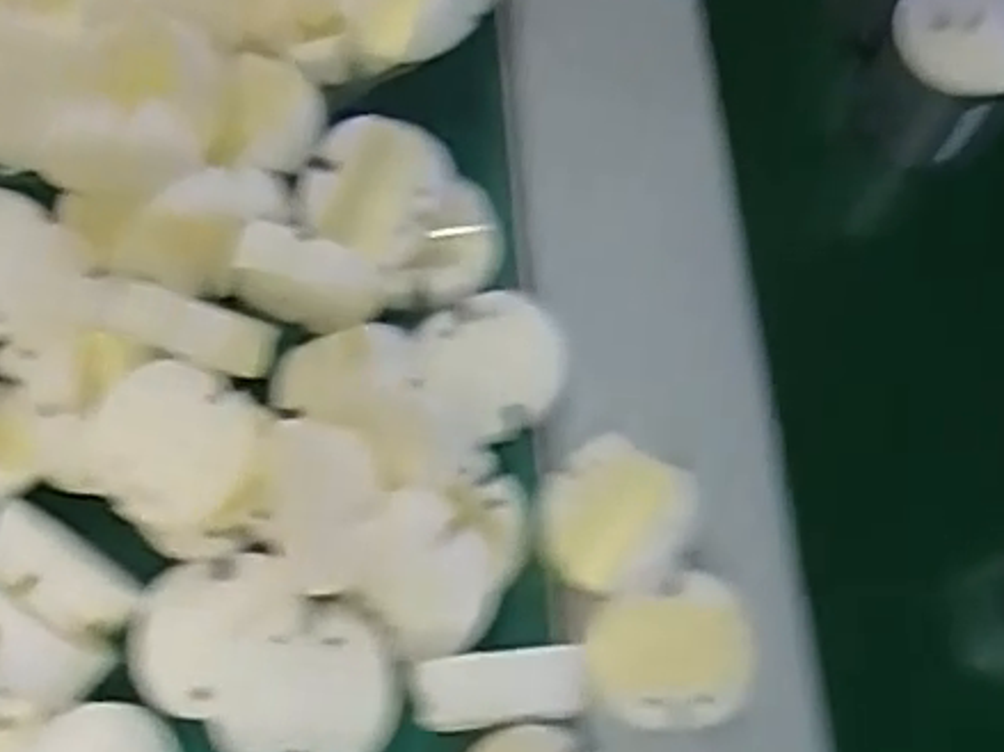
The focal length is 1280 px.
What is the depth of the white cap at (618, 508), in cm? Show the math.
Endpoints: (612, 435), (612, 597)
True size ≈ 2.8 cm
Size in pixels = 597 − 435 = 162 px
Depth = focal length × true size ÷ size in pixels = 1280 × 2.8 ÷ 162 = 22.1 cm
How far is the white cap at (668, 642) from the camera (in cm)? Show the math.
Endpoints: (581, 650), (756, 650)
True size ≈ 2.9 cm
Size in pixels = 756 − 581 = 175 px
Depth = focal length × true size ÷ size in pixels = 1280 × 2.9 ÷ 175 = 21.2 cm
